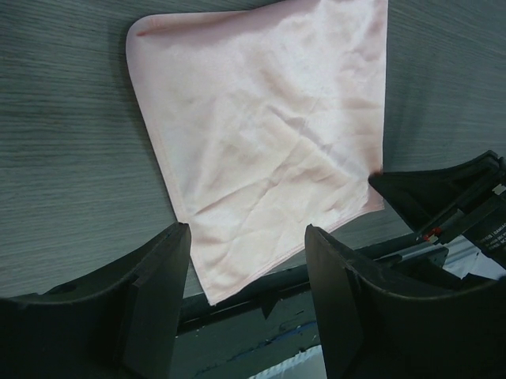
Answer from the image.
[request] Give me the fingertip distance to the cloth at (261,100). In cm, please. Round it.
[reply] The cloth at (261,100) is 14 cm away.
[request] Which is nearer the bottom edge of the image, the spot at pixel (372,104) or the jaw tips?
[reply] The jaw tips are closer to the bottom edge than the spot at pixel (372,104).
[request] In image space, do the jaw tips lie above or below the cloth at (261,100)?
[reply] In the photo, the jaw tips are below the cloth at (261,100).
